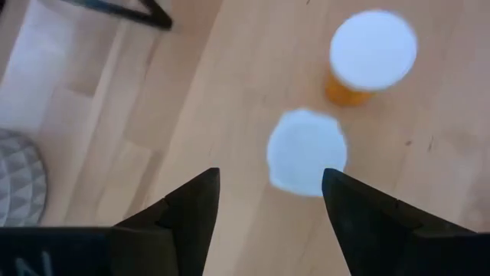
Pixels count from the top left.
Alignment to the white cap at (373, 45), two components please: lateral and vertical. A rough figure will do. Don't use digits. -> Right: two inches, up: two inches.
Quick sanity check: is the grey patterned pot at (23, 173) closer than 4 inches to the end effector tips? -> No.
What's the along-axis gap between the gripper tips and the white cap at (373, 45)? A rough figure will do. Don't use digits. -> Two inches.
